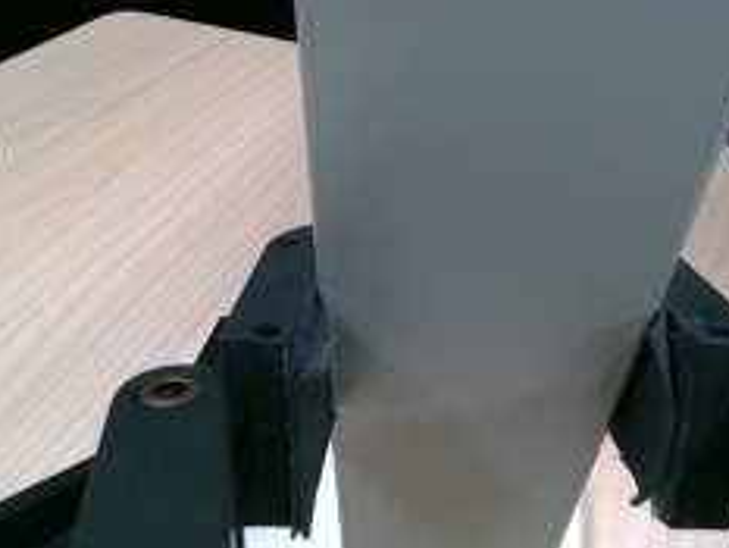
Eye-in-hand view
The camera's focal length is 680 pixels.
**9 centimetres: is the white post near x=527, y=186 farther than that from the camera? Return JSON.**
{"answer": false}

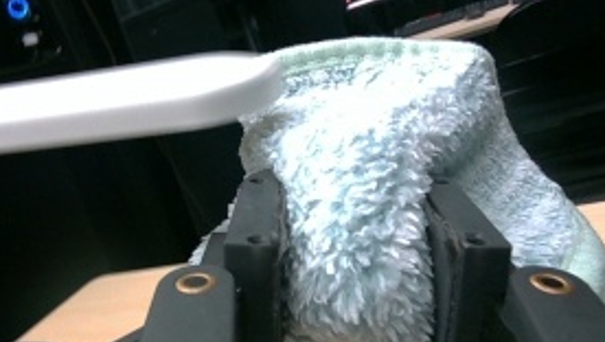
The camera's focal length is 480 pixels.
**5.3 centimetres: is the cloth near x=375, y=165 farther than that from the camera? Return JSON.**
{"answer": true}

